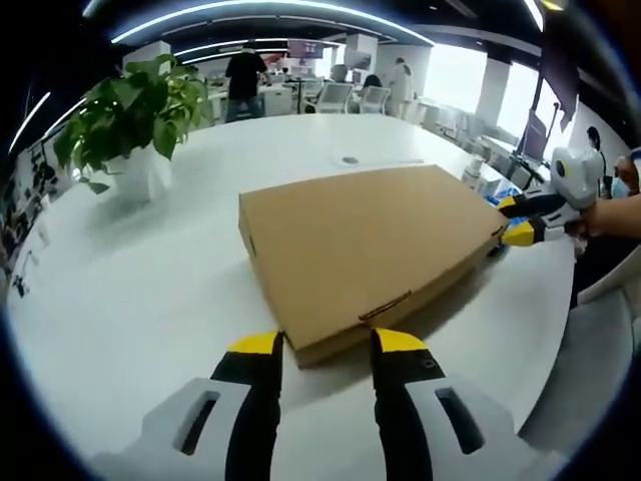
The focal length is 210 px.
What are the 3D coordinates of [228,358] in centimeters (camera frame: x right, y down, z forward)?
(-4.4, 5.3, 7.6)

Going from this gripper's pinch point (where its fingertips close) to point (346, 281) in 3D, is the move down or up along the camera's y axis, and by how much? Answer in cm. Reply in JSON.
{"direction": "up", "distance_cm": 2.5}

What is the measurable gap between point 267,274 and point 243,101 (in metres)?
2.760

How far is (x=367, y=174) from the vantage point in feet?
0.749

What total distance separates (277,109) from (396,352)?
315.3 cm

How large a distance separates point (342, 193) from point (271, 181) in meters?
0.241

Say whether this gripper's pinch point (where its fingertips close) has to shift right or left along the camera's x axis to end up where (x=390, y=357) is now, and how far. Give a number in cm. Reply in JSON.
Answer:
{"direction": "right", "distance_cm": 3.0}

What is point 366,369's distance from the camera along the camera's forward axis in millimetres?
166

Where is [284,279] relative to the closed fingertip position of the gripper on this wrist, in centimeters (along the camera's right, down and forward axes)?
(-2.4, -2.6, 0.0)

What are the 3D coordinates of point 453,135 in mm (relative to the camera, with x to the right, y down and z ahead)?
(2693, -2218, 3591)

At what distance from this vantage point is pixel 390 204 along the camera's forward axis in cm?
18.8

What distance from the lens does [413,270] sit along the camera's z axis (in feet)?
0.452

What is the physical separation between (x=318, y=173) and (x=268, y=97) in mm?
2732

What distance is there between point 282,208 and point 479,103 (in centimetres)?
529.0

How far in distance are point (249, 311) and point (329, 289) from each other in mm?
122

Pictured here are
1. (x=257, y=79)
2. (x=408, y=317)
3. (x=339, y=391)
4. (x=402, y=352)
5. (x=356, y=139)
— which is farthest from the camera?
(x=257, y=79)

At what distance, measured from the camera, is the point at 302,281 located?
0.408 feet

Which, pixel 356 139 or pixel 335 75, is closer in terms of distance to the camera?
pixel 356 139

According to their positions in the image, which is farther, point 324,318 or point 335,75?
point 335,75

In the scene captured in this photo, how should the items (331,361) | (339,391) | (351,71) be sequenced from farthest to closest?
(351,71) > (331,361) > (339,391)

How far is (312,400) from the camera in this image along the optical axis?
0.143 metres

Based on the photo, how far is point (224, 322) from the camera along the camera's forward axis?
0.612 feet

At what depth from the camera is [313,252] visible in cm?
14.1

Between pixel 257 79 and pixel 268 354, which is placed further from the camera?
pixel 257 79

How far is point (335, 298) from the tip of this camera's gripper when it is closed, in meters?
0.019

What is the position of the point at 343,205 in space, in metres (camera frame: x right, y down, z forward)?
(0.012, -0.028, 0.178)

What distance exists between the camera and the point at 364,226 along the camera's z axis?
16.2cm
